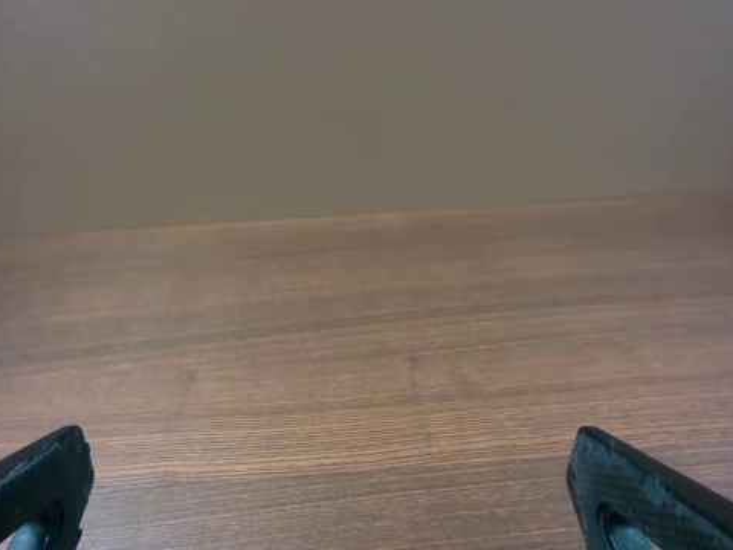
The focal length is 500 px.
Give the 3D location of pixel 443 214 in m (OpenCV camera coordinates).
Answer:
(0.093, -0.074, 0.616)

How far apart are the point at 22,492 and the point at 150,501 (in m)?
0.235

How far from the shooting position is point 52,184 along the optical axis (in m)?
0.546

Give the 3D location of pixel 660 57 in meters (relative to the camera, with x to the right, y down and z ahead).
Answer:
(0.324, -0.241, 0.566)

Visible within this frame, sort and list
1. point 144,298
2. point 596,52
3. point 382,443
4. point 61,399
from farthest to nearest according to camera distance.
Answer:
point 596,52 → point 144,298 → point 61,399 → point 382,443

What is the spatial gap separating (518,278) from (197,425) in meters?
0.319

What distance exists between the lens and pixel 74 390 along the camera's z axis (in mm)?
351

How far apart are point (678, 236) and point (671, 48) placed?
0.677ft

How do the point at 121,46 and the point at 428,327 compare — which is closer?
the point at 428,327

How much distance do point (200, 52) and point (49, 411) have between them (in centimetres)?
36.8

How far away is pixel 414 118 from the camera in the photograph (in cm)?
56.7

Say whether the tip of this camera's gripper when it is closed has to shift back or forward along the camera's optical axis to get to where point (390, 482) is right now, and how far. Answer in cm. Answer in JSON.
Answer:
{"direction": "forward", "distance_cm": 19.3}

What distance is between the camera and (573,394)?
1.144ft

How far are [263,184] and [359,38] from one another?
192mm

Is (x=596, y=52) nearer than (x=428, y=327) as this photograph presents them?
No

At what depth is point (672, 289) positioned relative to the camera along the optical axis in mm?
467

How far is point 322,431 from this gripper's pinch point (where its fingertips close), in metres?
0.236

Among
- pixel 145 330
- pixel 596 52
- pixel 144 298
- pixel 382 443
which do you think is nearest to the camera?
pixel 382 443

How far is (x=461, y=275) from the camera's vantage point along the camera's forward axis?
0.491 m

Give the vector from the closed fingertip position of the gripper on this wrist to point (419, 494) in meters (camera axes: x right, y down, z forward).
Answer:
(0.037, 0.090, 0.187)

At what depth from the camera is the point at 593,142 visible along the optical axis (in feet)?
2.007

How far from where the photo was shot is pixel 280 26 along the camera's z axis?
0.496 metres

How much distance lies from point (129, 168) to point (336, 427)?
0.405 m

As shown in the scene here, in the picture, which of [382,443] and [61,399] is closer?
[382,443]

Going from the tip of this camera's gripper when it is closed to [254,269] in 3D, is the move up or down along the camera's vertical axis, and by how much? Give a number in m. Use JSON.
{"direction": "up", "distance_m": 0.039}

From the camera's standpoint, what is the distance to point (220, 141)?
549mm

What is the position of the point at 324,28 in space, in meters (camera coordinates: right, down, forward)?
(-0.044, -0.252, 0.504)
